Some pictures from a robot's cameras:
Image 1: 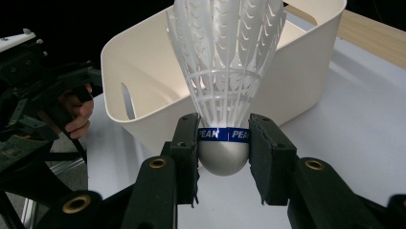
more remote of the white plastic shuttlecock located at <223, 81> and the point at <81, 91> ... The point at <81, 91>.
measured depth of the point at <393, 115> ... 10 inches.
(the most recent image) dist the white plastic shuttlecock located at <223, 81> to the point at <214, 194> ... 9 inches.
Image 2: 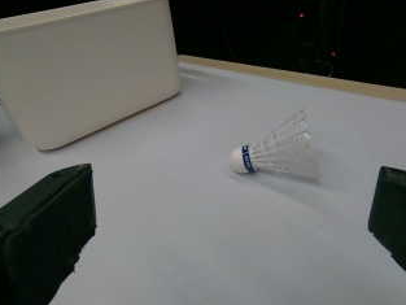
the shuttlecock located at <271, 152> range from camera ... 10 inches.
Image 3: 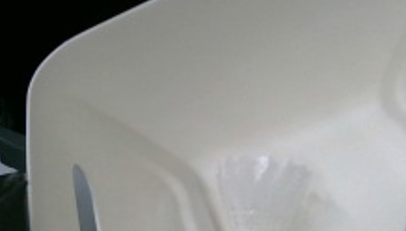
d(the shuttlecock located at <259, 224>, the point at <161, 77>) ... 4 inches.
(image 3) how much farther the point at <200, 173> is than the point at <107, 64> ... 3 inches.
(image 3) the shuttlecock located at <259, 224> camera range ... 10 inches.
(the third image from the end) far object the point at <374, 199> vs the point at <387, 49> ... The point at <387, 49>.
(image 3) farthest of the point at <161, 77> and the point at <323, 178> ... The point at <323, 178>.
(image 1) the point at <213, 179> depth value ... 11 inches.
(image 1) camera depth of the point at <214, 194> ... 11 inches.
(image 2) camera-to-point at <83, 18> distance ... 13 inches.
